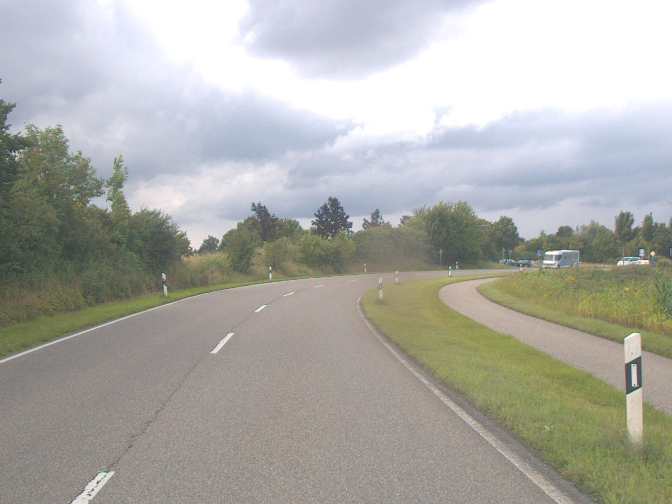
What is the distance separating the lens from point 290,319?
879 inches

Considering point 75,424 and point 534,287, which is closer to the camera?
point 75,424

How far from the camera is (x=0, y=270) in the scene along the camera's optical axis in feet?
75.3

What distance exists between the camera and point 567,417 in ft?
25.9

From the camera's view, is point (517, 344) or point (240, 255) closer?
point (517, 344)

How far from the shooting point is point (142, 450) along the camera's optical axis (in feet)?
21.4

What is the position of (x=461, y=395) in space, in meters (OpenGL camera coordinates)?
(1.53, -1.68, -9.62)

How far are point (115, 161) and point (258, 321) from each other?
20220 mm

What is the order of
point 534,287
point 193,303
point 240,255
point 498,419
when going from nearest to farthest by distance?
point 498,419, point 193,303, point 534,287, point 240,255

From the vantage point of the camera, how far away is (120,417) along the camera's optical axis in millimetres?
7914

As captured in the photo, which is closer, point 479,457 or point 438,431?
point 479,457

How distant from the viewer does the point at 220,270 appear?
53.2 meters

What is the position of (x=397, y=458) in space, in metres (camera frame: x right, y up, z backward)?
(0.50, -1.60, -6.35)

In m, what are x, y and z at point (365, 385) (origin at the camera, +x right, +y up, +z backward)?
(0.39, -1.69, -10.38)

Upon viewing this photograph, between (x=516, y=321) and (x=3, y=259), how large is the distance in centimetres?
1585

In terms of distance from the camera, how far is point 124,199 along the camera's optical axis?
3643 cm

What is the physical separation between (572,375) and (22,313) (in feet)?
47.5

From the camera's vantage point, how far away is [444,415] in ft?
26.8

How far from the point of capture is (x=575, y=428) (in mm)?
7440

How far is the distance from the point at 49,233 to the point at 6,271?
221 centimetres

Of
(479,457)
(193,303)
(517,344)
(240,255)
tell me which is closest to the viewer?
(479,457)

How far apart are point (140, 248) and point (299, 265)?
3714cm

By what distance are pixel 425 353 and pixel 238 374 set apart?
11.8ft
